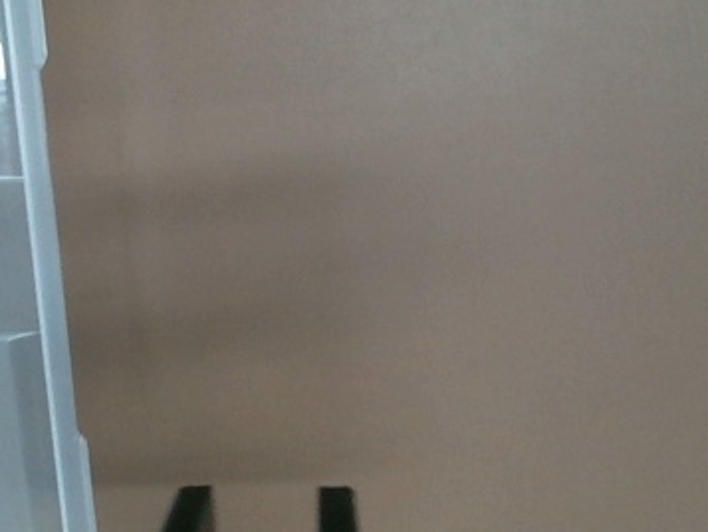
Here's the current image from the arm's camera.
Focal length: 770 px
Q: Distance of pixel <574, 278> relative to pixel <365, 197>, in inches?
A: 6.5
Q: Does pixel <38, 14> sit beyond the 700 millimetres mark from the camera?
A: No
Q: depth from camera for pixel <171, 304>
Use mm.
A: 573
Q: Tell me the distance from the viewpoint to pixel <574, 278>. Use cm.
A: 57.4
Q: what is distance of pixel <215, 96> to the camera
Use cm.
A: 53.8
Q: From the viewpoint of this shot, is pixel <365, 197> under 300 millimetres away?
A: No
